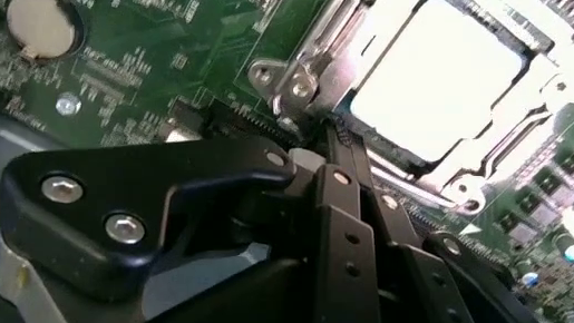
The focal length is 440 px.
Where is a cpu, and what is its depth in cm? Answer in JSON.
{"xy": [443, 74], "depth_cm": 13.9}
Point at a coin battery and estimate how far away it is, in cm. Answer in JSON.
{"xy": [45, 23], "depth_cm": 13.6}
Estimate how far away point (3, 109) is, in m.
0.156
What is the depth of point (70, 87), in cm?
15.2
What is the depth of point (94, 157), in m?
0.088
